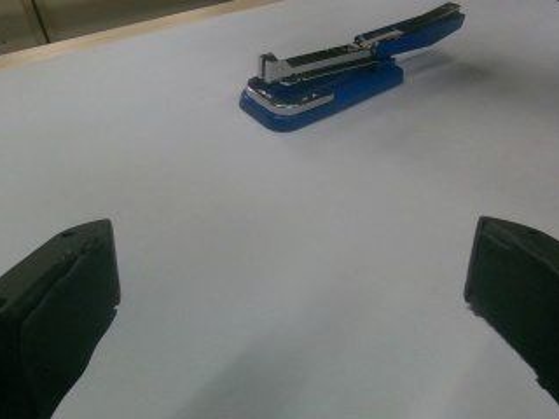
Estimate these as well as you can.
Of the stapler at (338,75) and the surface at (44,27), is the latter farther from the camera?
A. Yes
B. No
A
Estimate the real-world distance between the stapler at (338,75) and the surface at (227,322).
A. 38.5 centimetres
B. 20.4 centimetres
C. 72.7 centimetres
B
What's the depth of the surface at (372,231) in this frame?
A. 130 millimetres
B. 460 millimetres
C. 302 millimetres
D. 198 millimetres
D
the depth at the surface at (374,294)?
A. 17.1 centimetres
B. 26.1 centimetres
A
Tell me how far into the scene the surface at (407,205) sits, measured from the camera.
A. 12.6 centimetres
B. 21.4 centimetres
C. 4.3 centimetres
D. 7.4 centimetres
B
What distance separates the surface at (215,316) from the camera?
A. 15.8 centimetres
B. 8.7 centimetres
A
